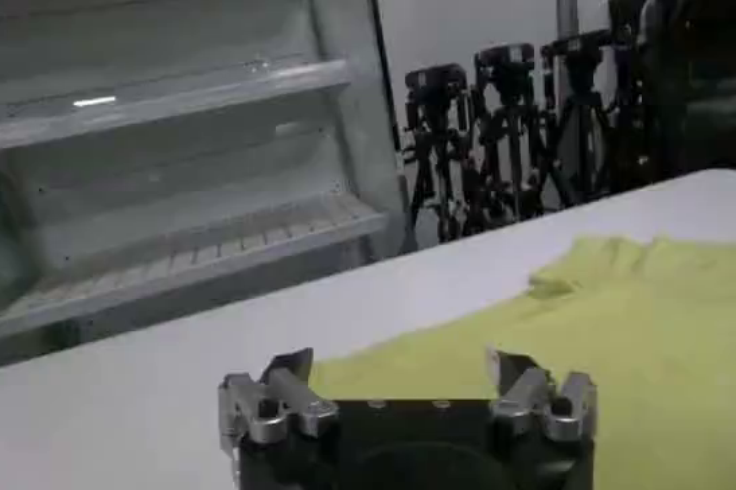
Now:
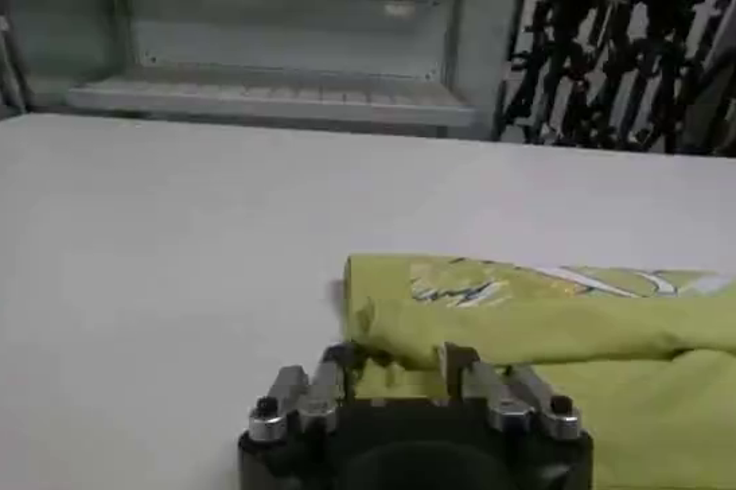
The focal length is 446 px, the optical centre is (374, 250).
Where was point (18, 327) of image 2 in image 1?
out of view
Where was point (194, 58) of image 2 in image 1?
[109, 243]
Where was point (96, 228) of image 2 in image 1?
out of view
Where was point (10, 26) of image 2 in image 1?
out of view
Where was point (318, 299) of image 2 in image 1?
out of view
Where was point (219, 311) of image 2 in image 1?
out of view
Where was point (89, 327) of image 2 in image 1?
out of view
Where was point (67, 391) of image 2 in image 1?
out of view
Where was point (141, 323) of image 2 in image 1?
out of view
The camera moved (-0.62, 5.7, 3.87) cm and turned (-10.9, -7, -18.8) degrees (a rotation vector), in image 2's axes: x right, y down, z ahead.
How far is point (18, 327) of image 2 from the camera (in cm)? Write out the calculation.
Match in image 1: out of view, so can't triangulate
Depth by eye ≈ 22.6 cm
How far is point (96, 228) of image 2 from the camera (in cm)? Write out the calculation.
Match in image 1: out of view, so can't triangulate
Depth by eye ≈ 31.5 cm
